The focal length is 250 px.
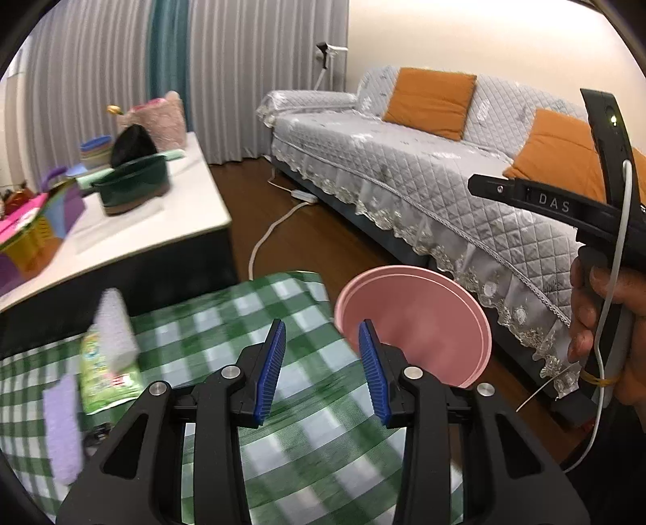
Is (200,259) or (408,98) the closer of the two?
(200,259)

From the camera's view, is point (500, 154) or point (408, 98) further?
point (408, 98)

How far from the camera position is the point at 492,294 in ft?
1.666

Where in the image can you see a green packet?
(105, 371)

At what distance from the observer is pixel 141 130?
1.481 feet

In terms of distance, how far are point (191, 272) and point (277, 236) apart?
0.735 m

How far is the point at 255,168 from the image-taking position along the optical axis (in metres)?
1.773

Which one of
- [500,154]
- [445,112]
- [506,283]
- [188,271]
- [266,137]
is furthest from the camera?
[266,137]

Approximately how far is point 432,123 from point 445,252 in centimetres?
81.4

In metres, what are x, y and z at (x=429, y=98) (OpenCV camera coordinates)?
(0.554, -0.862, 1.001)

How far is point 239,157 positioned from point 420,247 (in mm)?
1825

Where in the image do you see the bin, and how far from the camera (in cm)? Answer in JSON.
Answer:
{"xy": [420, 318], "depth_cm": 46.8}

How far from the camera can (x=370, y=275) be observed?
0.417 metres

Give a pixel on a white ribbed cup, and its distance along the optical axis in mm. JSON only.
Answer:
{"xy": [115, 327], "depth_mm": 195}

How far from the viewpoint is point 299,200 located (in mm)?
1283

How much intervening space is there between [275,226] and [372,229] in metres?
0.430

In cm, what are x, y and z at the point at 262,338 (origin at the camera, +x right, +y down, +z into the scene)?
(-6.9, 8.5, 26.8)

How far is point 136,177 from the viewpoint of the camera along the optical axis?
288mm

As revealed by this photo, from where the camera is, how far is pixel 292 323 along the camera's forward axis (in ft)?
0.941

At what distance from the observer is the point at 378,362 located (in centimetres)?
8.1
